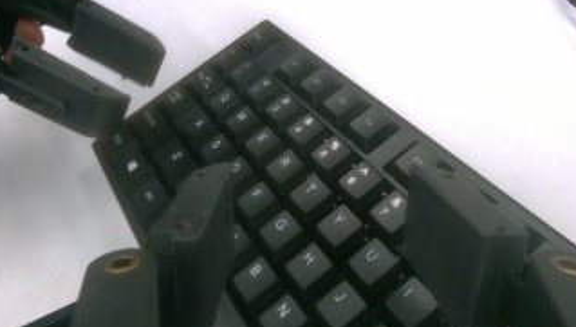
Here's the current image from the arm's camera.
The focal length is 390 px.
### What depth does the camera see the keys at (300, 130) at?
The depth is 7.2 inches.

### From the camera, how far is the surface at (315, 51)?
The camera is 9.5 inches from the surface at (315, 51).

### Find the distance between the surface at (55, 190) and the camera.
The camera is 9.0 inches from the surface at (55, 190).

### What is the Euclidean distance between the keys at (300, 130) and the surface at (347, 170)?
roughly 1.2 inches

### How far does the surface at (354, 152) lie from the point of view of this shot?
That's 6.7 inches.

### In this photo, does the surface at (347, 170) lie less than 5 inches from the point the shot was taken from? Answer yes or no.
no

